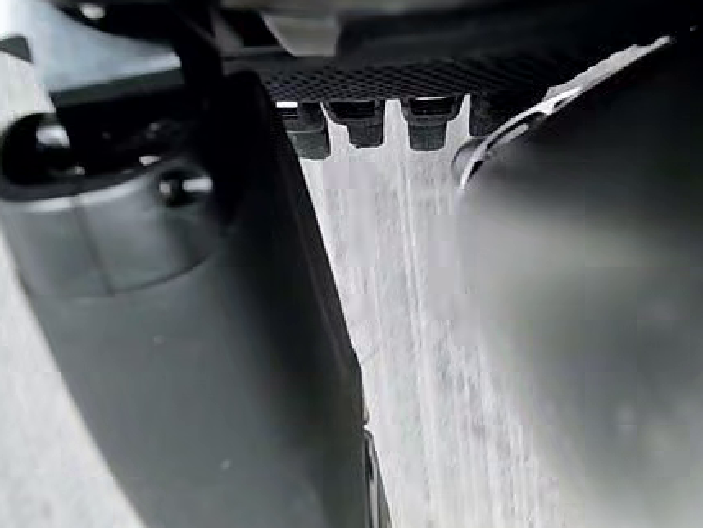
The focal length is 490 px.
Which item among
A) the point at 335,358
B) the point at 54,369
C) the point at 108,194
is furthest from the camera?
the point at 54,369

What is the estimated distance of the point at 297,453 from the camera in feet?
0.22

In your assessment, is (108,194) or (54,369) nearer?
(108,194)

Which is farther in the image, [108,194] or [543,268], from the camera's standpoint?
[543,268]

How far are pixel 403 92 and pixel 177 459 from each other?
7.0 centimetres

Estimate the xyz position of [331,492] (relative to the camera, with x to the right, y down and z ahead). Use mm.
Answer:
(-3, 33, 72)

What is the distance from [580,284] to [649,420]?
0.02m

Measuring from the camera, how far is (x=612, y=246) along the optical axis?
6.5 cm

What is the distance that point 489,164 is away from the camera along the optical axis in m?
0.11

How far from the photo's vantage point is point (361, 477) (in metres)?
0.08

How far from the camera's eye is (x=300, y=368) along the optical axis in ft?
0.21

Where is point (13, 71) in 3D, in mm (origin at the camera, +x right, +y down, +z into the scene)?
(-502, -288, 764)

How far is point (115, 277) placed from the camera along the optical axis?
5.4cm

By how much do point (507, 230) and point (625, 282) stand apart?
0.02 m

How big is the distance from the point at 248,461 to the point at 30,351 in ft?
3.17

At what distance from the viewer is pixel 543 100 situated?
0.09 metres

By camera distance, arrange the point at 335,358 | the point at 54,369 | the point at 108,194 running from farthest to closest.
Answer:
the point at 54,369, the point at 335,358, the point at 108,194

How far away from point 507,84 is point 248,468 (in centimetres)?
7.0

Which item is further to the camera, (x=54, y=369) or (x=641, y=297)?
(x=54, y=369)

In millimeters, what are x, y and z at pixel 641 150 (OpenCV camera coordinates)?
(46, -18, 76)

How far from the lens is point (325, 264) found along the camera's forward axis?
0.08 m

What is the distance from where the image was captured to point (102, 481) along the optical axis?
90.4cm

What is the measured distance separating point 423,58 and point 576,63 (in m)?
0.02
